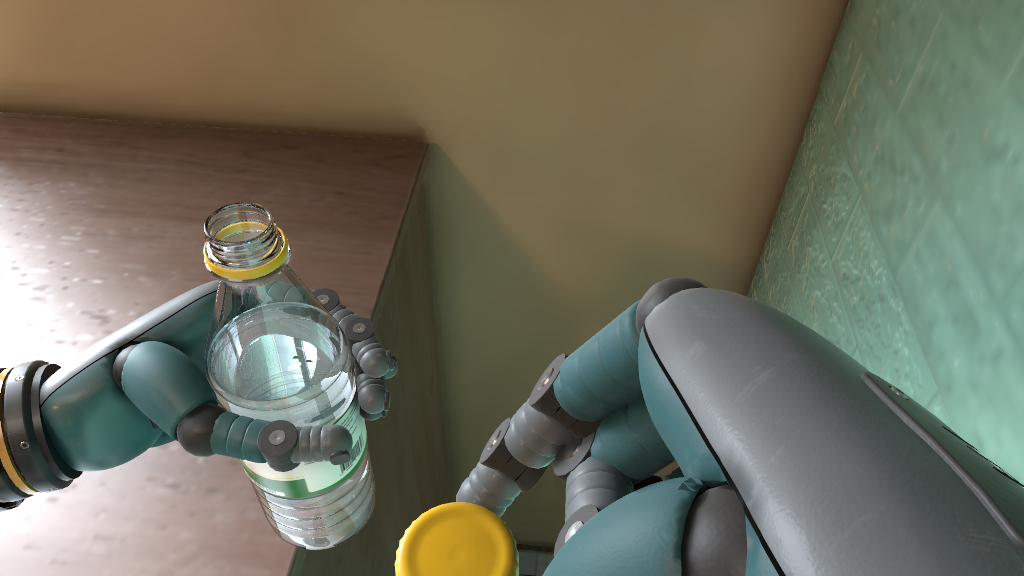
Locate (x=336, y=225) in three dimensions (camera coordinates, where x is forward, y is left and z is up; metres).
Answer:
(0.708, 0.172, 0.061)

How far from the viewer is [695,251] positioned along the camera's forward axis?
35.68 inches

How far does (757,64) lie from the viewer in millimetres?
725

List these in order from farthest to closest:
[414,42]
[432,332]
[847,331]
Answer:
[432,332]
[414,42]
[847,331]

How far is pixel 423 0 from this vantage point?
713 millimetres

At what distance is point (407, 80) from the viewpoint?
0.777m

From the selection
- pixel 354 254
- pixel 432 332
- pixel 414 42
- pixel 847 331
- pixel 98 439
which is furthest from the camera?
pixel 432 332

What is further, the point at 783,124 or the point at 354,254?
the point at 783,124

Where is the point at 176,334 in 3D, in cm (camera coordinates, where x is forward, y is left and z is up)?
(33.3, 15.4, -2.1)

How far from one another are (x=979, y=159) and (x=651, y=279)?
523mm

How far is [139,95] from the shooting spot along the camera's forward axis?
0.825 metres

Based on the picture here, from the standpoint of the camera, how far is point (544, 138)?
0.811 m

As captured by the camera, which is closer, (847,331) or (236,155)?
(847,331)

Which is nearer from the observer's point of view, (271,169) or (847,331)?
(847,331)

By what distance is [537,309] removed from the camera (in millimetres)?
1010

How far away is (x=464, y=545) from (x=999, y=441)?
0.353 meters

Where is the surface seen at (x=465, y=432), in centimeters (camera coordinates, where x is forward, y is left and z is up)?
(124.6, 8.0, -24.9)

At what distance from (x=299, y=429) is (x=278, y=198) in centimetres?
47.8

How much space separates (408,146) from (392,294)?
0.175m

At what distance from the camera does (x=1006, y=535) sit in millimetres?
76

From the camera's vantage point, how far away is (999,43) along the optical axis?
428 mm

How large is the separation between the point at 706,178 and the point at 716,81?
12.2 centimetres

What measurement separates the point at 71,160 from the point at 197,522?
48.8 cm
